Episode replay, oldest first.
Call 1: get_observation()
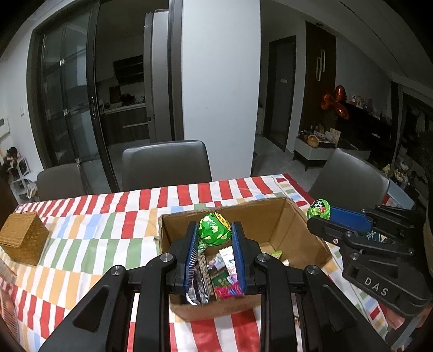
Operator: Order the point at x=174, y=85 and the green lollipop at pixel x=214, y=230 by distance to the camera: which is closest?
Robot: The green lollipop at pixel x=214, y=230
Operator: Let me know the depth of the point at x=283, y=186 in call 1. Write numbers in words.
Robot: Twenty-three inches
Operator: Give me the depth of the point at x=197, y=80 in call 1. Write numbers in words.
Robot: Forty-one inches
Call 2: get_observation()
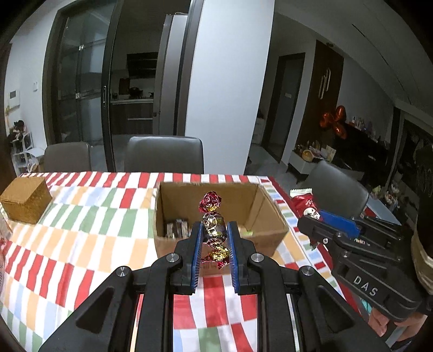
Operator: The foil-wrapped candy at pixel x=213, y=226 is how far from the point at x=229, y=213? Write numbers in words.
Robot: Twelve inches
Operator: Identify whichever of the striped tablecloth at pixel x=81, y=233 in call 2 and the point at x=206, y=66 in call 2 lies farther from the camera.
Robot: The point at x=206, y=66 in call 2
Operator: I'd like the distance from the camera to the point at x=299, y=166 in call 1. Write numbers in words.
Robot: Ninety-one inches
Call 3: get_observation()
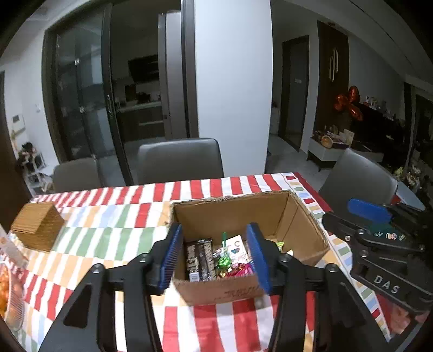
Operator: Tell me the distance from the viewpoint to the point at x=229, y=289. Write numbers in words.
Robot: Eight inches
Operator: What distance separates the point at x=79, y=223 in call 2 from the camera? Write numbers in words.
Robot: Fourteen inches
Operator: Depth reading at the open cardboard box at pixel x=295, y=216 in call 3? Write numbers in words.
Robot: Twelve inches
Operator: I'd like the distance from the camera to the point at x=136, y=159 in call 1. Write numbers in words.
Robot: Twenty-five inches
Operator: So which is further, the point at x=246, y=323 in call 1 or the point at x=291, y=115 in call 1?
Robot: The point at x=291, y=115 in call 1
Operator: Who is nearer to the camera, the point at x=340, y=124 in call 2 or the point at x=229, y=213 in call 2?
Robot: The point at x=229, y=213 in call 2
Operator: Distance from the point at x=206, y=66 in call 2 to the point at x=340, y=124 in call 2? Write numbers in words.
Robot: Ninety-three inches
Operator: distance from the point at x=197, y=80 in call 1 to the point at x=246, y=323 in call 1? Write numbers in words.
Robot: Fifty-one inches
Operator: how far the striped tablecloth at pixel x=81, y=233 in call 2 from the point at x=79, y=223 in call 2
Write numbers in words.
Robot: Two inches
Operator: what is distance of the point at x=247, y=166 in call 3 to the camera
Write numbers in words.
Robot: Sixty inches
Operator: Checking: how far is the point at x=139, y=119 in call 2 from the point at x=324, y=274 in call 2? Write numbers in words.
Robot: One hundred forty inches
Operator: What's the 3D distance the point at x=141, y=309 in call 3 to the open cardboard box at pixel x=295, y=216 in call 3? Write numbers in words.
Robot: Twelve inches
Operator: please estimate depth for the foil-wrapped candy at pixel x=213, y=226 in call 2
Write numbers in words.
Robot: Five inches
